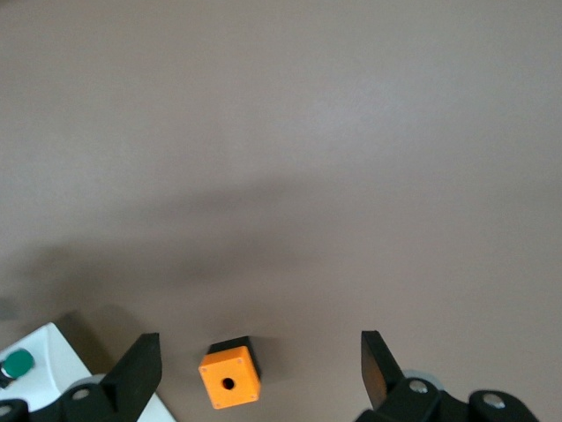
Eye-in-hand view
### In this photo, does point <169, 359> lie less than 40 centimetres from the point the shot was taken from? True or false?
False.

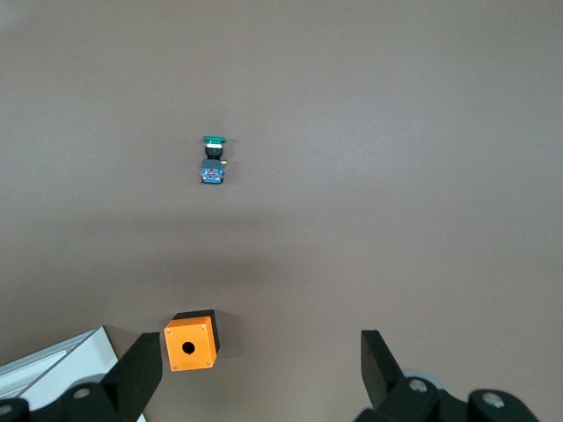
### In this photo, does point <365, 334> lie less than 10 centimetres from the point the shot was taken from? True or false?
False.

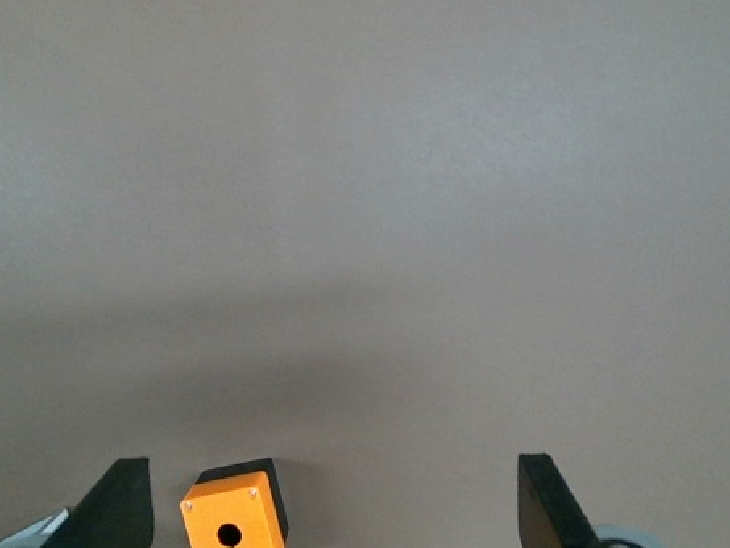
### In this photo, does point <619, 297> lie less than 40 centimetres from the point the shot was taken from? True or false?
False.

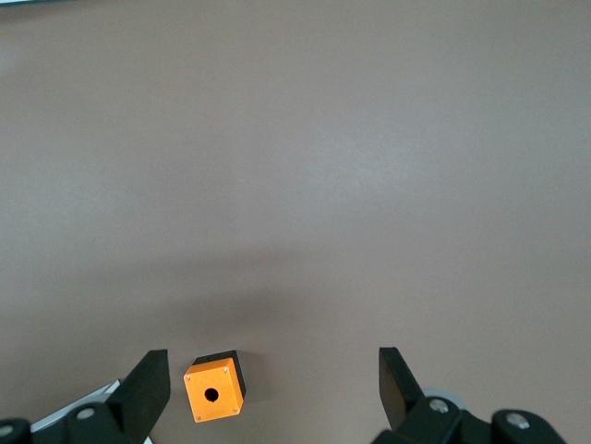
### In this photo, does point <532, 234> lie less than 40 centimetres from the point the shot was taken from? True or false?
False.

